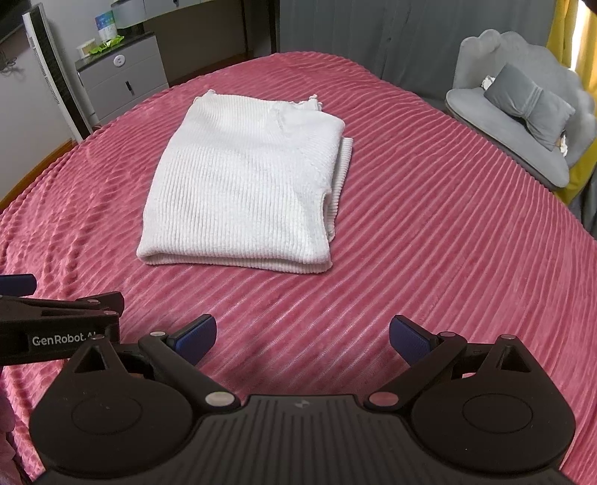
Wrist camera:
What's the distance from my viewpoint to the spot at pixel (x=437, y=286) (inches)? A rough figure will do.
Looks like 9 in.

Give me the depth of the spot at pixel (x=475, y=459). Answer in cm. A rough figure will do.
It's about 3 cm away.

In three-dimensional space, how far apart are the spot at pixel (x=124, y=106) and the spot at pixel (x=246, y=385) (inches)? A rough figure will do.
They're about 55 in apart.

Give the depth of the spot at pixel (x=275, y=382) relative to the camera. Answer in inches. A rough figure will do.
Estimated at 7 in.

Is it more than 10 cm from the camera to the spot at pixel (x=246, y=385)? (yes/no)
yes

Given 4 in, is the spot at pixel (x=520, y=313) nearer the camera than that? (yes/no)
no

